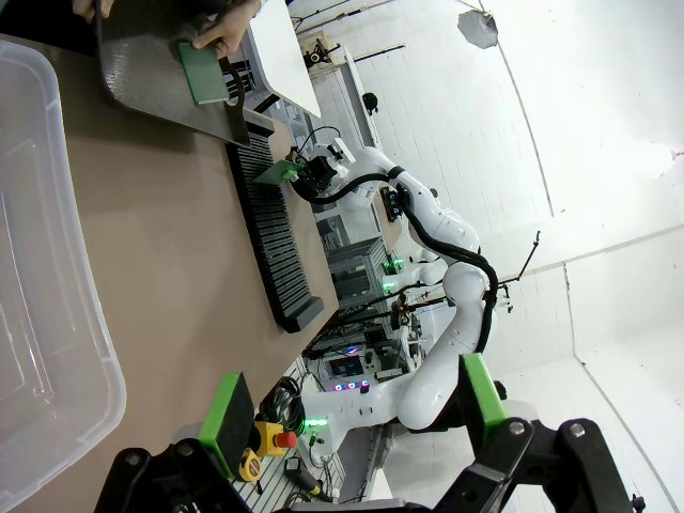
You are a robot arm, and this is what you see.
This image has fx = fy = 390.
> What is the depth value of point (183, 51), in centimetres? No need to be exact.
Roughly 54 cm.
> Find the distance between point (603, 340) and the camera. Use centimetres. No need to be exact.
About 398 cm from the camera.
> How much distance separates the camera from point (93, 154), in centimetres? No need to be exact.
Its depth is about 40 cm.
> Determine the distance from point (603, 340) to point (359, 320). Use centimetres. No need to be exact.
Just about 343 cm.
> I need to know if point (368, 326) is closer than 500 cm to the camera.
yep
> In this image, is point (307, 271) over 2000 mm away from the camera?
nope
